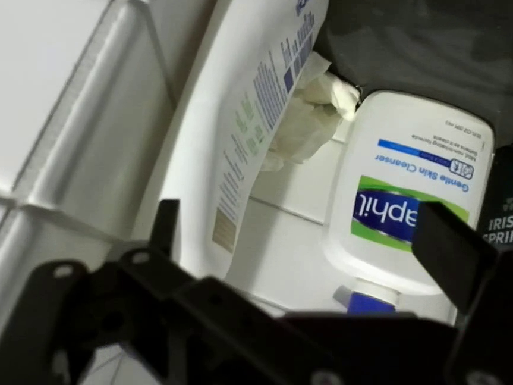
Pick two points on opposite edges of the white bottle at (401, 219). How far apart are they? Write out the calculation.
Physical size: about 13.0 cm
Edge pixels: (383, 285), (434, 101)
Apparent size = sqrt((434 - 383)^2 + (285 - 101)^2) = 191 px
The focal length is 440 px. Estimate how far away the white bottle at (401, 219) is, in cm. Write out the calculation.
Depth = focal length * physical size / apparent size = 440 * 13.0 / 191 = 29.9 cm
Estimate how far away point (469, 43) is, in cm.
24.5
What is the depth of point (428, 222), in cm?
15.1
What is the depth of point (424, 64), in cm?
27.4
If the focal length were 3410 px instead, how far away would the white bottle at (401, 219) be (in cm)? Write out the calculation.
Depth = focal length * physical size / apparent size = 3410 * 13.0 / 191 = 232.1 cm
